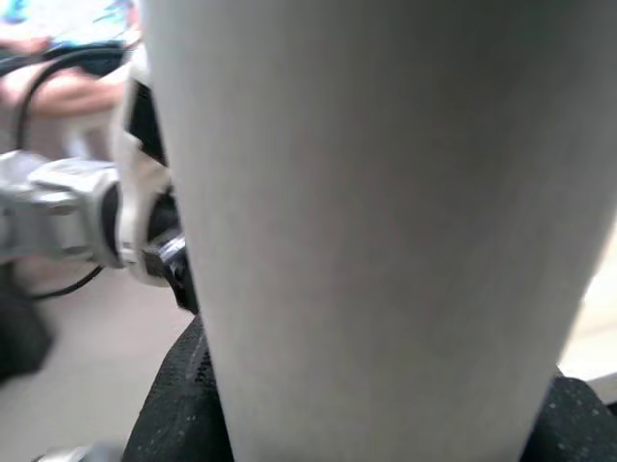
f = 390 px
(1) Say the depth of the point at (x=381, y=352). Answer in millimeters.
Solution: About 50 mm.
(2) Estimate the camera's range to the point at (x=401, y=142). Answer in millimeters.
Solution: About 39 mm.
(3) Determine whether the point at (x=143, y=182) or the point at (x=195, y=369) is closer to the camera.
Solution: The point at (x=195, y=369).
